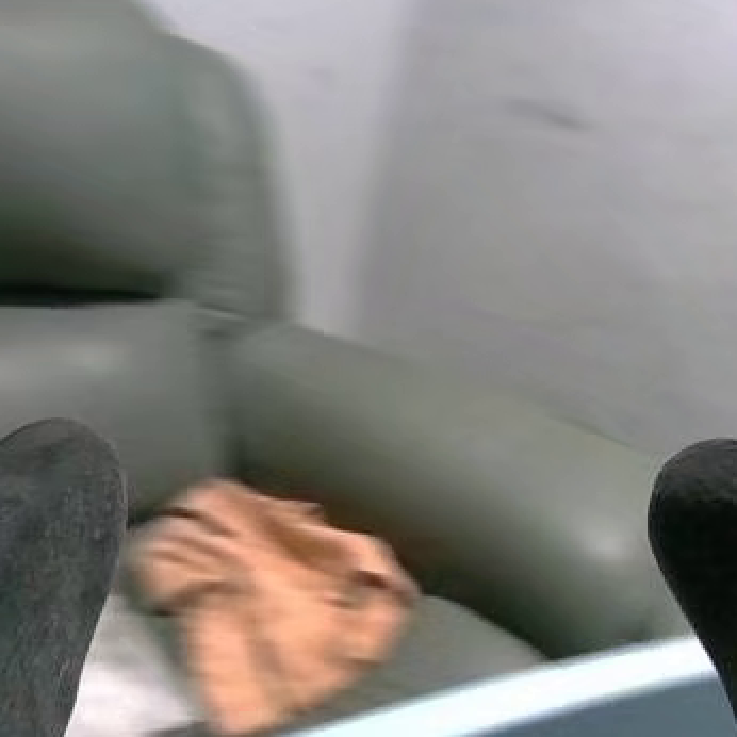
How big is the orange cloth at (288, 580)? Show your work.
True size ≈ 19.4 cm
Edge pixels: (182, 633), (371, 539)
Size in the image = √((371 - 182)² + (633 - 539)²) = 211 px
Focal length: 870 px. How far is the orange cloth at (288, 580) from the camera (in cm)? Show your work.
Depth = focal length · true size / size in the image = 870 · 19.4 / 211 = 80.0 cm
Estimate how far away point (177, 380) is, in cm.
93.1
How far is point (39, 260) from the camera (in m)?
0.840
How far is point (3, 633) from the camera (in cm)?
6.8
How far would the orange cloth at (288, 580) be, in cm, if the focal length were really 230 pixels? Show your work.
Depth = focal length · true size / size in the image = 230 · 19.4 / 211 = 21.1 cm
